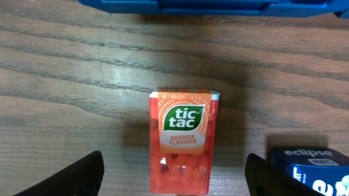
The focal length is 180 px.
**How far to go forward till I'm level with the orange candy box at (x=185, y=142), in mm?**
9 millimeters

